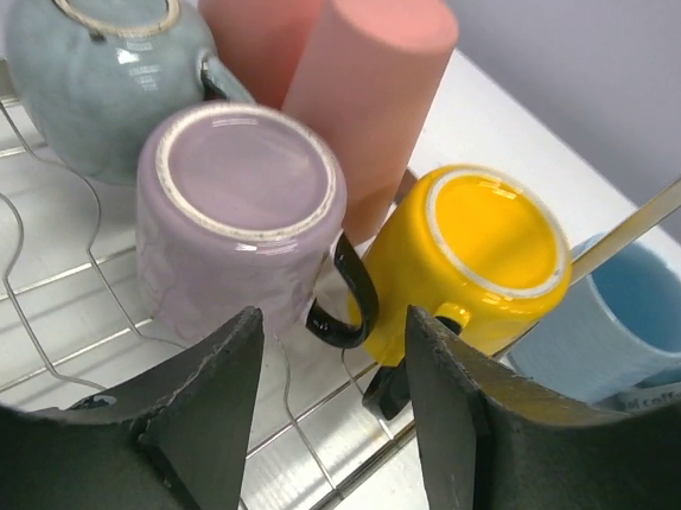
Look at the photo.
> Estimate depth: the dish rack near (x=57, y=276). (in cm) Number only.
26.5
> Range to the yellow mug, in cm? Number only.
19.8
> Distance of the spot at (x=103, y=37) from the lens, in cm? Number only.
19.4
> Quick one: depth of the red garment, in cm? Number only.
Red garment not visible
